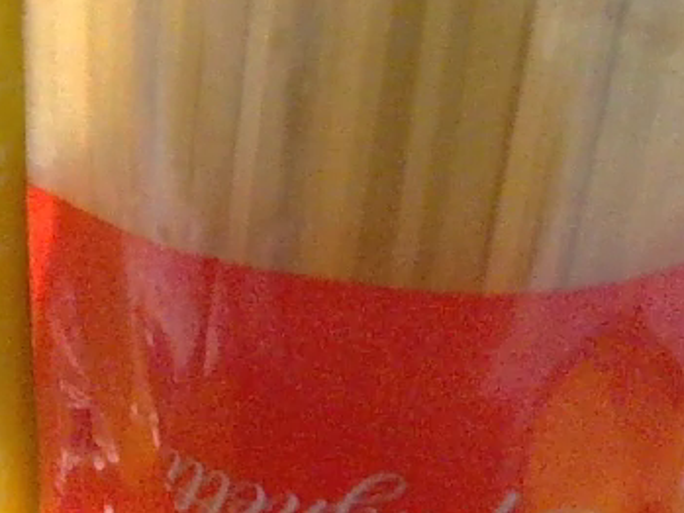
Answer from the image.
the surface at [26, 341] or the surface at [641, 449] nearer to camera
In the comparison between the surface at [26, 341] and the surface at [641, 449], the closer to the camera is the surface at [641, 449].
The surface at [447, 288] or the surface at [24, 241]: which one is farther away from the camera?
Of the surface at [447, 288] and the surface at [24, 241], the one sitting further away is the surface at [24, 241].
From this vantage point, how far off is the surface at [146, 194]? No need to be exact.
The surface at [146, 194] appears at a camera distance of 6 centimeters.
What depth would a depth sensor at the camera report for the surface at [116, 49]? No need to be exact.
Along the camera's viewing axis, the surface at [116, 49] is 6 centimeters out.
